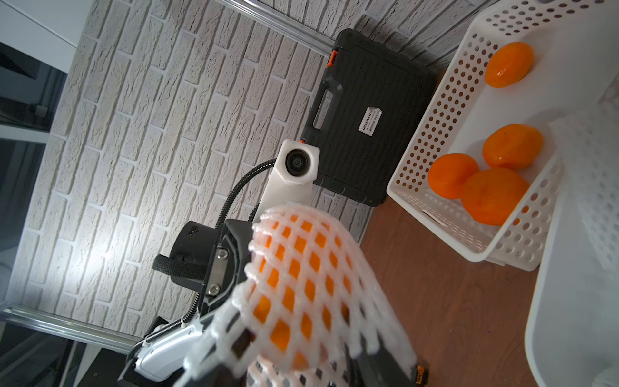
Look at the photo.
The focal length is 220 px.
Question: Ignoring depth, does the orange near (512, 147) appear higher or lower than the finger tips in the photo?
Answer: higher

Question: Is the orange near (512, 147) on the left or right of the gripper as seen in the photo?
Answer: right

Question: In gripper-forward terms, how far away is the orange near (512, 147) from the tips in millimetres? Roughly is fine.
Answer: 217mm

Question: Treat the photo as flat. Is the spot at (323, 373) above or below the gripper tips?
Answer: below

